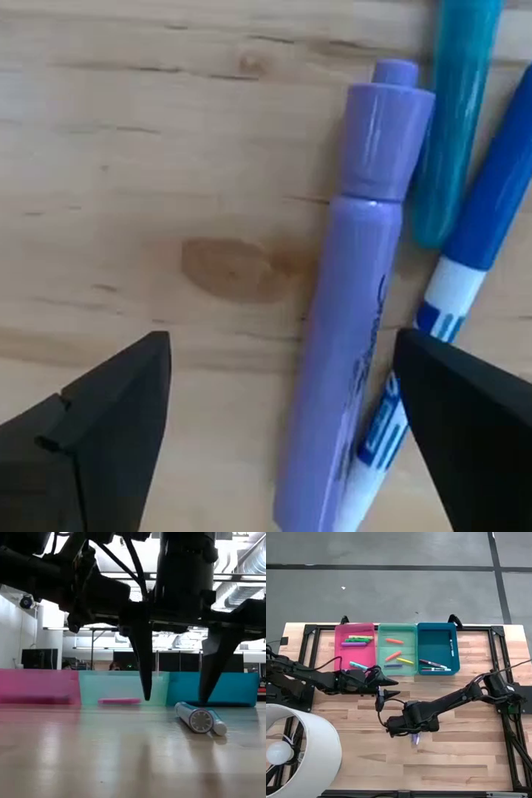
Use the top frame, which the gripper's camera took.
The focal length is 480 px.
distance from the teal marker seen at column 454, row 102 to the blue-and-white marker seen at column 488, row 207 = 2.5 centimetres.
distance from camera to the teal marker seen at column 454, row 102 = 10.6 centimetres.
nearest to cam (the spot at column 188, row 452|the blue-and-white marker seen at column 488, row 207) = The blue-and-white marker seen at column 488, row 207.
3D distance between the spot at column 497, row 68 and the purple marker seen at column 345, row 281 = 6.0 centimetres.
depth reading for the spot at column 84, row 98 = 11.6 centimetres.
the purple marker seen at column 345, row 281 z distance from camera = 11.5 centimetres.
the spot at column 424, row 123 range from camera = 10.5 centimetres.
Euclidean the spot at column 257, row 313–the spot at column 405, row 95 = 6.5 centimetres.
